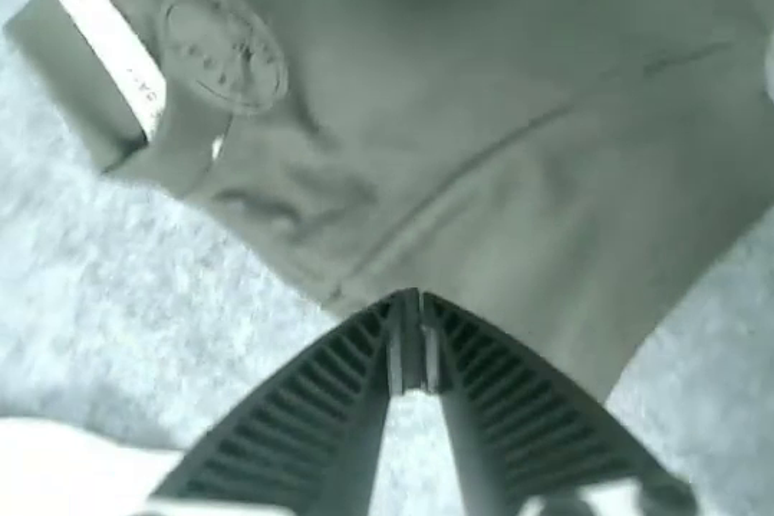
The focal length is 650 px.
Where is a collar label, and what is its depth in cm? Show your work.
Position in the image: (108, 38)
Endpoints: (95, 54), (133, 30)
Size in pixels = sqrt((133 - 95)^2 + (54 - 30)^2) = 45 px
Physical size: about 1.2 cm
Depth = focal length * physical size / size in pixels = 650 * 1.2 / 45 = 17.3 cm
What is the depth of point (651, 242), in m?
0.207
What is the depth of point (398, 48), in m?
0.189
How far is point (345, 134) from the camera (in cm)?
18.9
